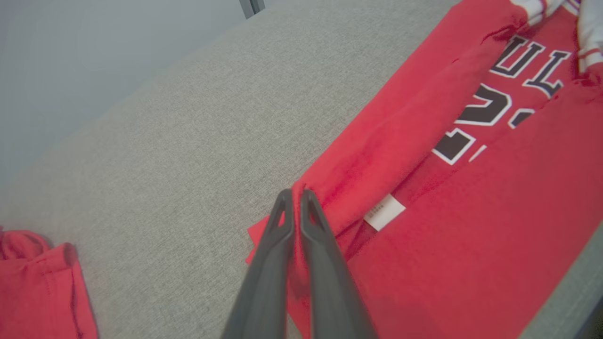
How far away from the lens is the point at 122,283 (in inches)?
6.35

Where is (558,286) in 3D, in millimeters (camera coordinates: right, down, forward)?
(135, 64, 113)

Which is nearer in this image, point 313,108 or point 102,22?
point 313,108

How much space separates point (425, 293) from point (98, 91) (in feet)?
2.279

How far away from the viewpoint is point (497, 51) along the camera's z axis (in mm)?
187

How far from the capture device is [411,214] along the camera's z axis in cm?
14.1

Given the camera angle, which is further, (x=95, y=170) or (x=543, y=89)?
(x=95, y=170)

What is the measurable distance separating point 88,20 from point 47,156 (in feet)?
1.076

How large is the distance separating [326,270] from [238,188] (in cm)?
12.6

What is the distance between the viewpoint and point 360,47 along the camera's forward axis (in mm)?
236

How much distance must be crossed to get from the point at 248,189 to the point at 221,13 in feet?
1.968

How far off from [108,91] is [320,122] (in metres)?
0.583

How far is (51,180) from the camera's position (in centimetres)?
25.0

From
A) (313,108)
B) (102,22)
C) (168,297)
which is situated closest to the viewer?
(168,297)

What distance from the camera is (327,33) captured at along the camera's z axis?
26.2cm

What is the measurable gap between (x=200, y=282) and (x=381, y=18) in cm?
30.2

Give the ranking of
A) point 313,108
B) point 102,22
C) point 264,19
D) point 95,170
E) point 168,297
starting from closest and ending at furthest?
1. point 168,297
2. point 313,108
3. point 95,170
4. point 264,19
5. point 102,22

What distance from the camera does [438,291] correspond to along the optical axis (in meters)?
0.121

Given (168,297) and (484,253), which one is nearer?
(484,253)

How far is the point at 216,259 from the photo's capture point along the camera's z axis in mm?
156

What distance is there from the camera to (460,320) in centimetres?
11.4

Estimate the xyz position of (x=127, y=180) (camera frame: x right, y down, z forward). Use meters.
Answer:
(-0.156, 0.015, 0.212)

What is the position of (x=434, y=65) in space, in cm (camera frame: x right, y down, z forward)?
(10.9, -7.9, 18.7)
